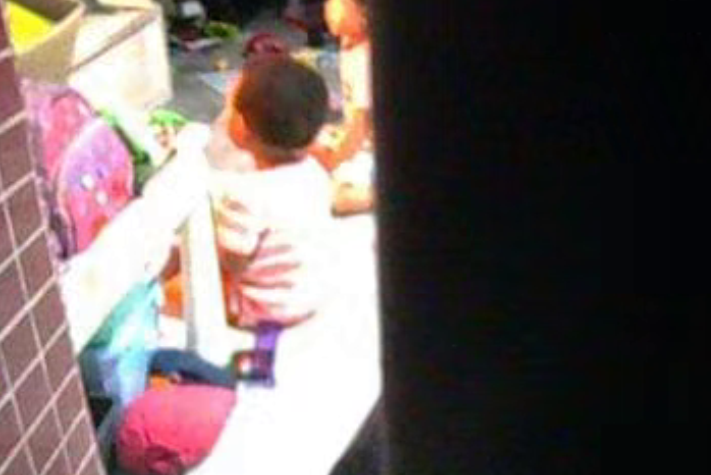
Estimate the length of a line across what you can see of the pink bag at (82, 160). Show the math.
Physical span ≈ 17.3 cm
Edge pixels: (66, 86), (98, 231)
Span in the image = √((98 - 66)² + (231 - 86)²) = 148 px
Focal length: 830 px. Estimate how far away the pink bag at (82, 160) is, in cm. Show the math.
Distance from the camera = focal length · physical span / span in the image = 830 · 17.3 / 148 = 97.0 cm
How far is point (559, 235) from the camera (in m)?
0.061
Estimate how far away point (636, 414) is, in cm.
6.4
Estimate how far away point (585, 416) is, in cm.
6.5
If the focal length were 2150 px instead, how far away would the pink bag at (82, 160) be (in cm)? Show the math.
Distance from the camera = focal length · physical span / span in the image = 2150 · 17.3 / 148 = 251.3 cm
